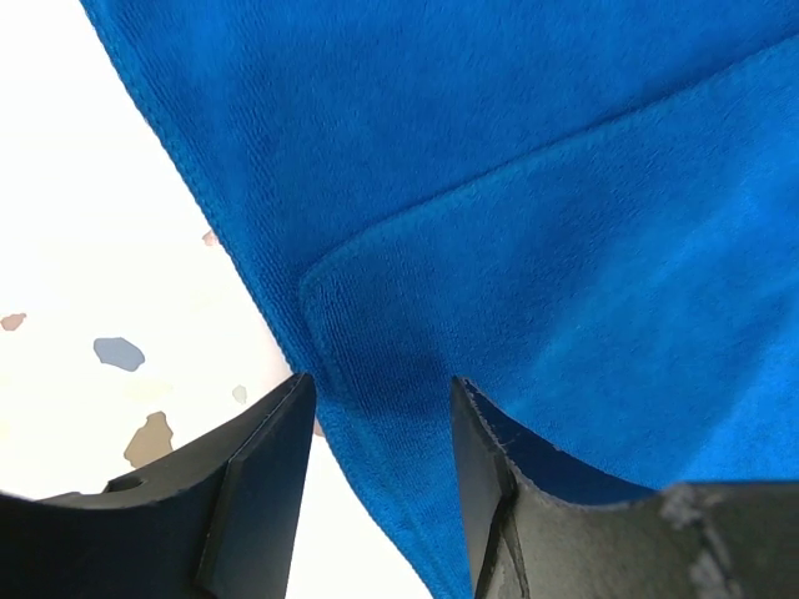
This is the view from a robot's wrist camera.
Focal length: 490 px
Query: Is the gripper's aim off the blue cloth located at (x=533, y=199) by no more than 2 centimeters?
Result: No.
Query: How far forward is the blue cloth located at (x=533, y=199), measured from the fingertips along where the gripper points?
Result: 0.045 meters.
